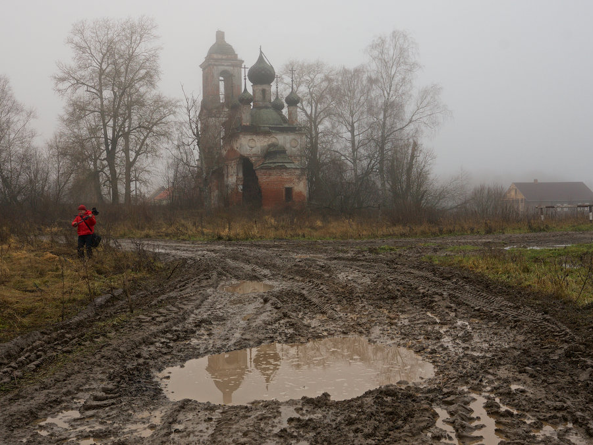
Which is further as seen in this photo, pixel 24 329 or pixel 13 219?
pixel 13 219

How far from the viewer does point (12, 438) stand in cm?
382

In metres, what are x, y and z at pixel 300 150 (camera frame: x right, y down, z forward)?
(0.28, -5.35, 40.79)

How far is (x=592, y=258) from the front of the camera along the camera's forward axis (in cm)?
1056

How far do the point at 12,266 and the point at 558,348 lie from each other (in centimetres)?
1040

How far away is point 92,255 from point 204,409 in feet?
33.7

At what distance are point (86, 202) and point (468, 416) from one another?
132 ft

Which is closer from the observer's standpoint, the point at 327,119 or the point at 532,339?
the point at 532,339

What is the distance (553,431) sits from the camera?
377 cm

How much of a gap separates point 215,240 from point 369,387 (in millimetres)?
18823

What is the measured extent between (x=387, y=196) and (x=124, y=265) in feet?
92.7

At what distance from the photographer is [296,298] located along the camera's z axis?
9057 mm

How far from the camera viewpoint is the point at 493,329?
664 cm

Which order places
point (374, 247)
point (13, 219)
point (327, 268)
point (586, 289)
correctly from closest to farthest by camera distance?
1. point (586, 289)
2. point (327, 268)
3. point (374, 247)
4. point (13, 219)

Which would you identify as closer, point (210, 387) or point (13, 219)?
point (210, 387)

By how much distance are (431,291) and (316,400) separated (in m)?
4.89

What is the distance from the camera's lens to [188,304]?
8695 millimetres

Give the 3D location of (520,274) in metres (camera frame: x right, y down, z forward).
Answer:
(4.04, 0.94, 9.79)

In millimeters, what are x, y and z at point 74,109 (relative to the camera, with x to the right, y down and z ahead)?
(-15514, -7870, 38689)

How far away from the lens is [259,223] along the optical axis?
2757 cm

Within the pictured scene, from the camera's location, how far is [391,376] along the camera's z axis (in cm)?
515

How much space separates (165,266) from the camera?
13760mm

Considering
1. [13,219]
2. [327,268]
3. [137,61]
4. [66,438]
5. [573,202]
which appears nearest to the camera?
[66,438]
